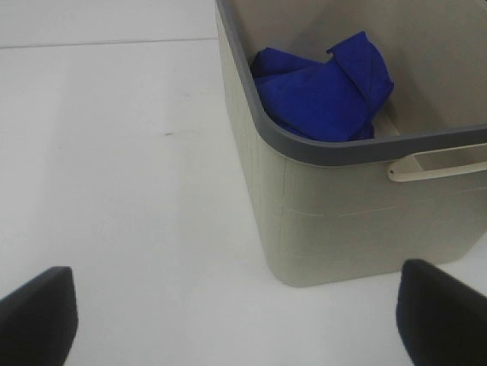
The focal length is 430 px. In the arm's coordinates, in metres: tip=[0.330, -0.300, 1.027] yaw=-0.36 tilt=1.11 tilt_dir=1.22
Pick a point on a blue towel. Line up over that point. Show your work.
Blue towel: at (324, 90)
Where the gripper would land: below the picture
Offset right in the picture ≈ 0.107 m
Offset up in the picture ≈ 0.349 m
Picture right, in the arm's axes = (cos(yaw), sin(yaw)) = (cos(-0.36), sin(-0.36)) = (0.936, -0.352)
Picture up, in the arm's axes = (-sin(yaw), cos(yaw)) = (0.352, 0.936)
Move = offset right × picture right + offset up × picture up = 0.107 × (0.936, -0.352) + 0.349 × (0.352, 0.936) = (0.223, 0.289) m
Goal = tip + move = (0.330, -0.300) + (0.223, 0.289) = (0.553, -0.011) m
Distance to move = √(0.223² + 0.289²) = 0.365 m
Lined up to begin with (within 0.02 m)? 0.365 ≥ 0.02, so no
